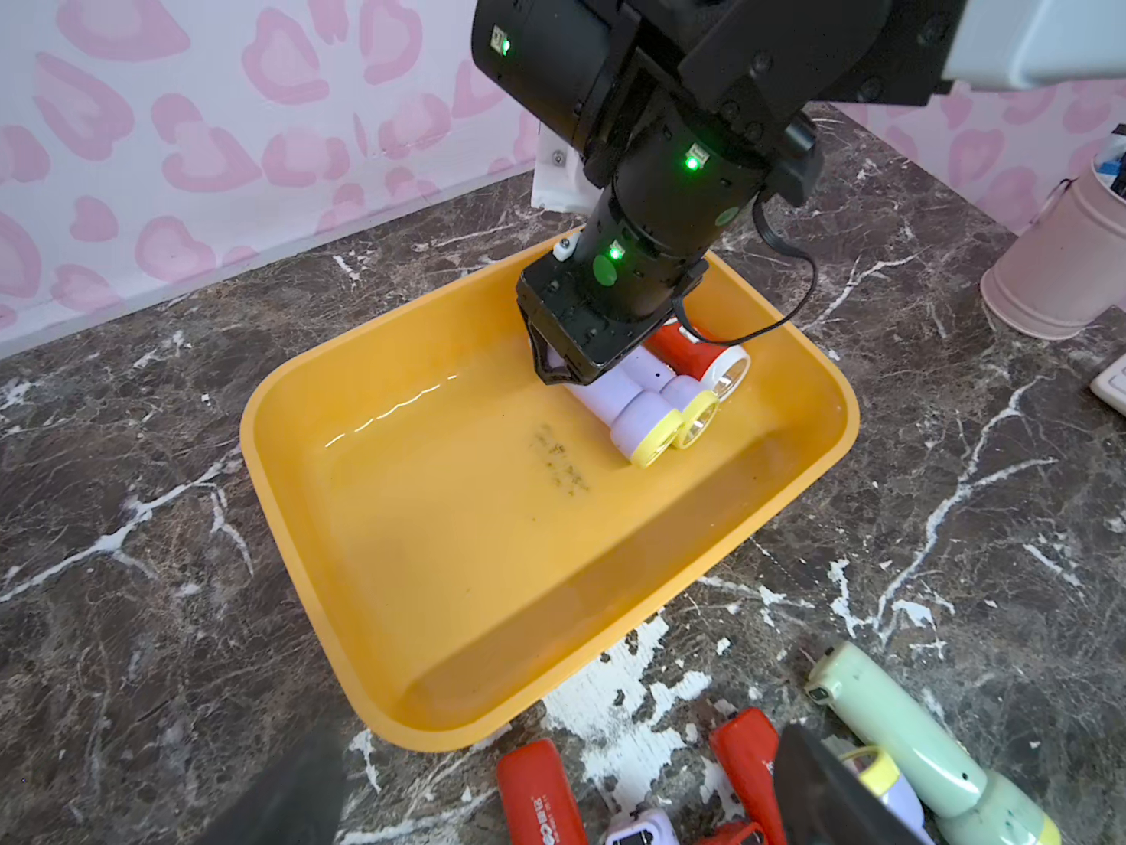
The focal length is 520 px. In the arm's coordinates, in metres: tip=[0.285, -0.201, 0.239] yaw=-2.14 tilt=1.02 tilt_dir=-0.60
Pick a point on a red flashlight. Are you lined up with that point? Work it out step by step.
Red flashlight: pixel (545, 824)
Spot straight below the gripper: (537, 777)
Error right in the image ≈ 0.004 m
Error up in the image ≈ -0.019 m
Image right, in the arm's axes = (cos(yaw), sin(yaw)) = (cos(-2.14), sin(-2.14)) = (-0.539, -0.842)
Image up, in the arm's axes = (-sin(yaw), cos(yaw)) = (0.842, -0.539)
Move = error right * image right + error up * image up = 0.004 * (-0.539, -0.842) + (-0.019) * (0.842, -0.539) = (-0.018, 0.007) m
Goal = tip + move = (0.285, -0.201) + (-0.018, 0.007) = (0.267, -0.194) m
Distance to move = sqrt((-0.018)^2 + 0.007^2) = 0.019 m
Lined up (within 0.02 m)? 0.019 < 0.02, so yes
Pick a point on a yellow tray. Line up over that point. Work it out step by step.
Yellow tray: pixel (478, 543)
Spot straight below the gripper: (537, 777)
Error right in the image ≈ -0.043 m
Error up in the image ≈ 0.130 m
Image right, in the arm's axes = (cos(yaw), sin(yaw)) = (cos(-2.14), sin(-2.14)) = (-0.539, -0.842)
Image up, in the arm's axes = (-sin(yaw), cos(yaw)) = (0.842, -0.539)
Move = error right * image right + error up * image up = -0.043 * (-0.539, -0.842) + 0.130 * (0.842, -0.539) = (0.133, -0.034) m
Goal = tip + move = (0.285, -0.201) + (0.133, -0.034) = (0.418, -0.235) m
Distance to move = sqrt(0.133^2 + (-0.034)^2) = 0.137 m
Lined up already (within 0.02 m)? 0.137 >= 0.02, so no
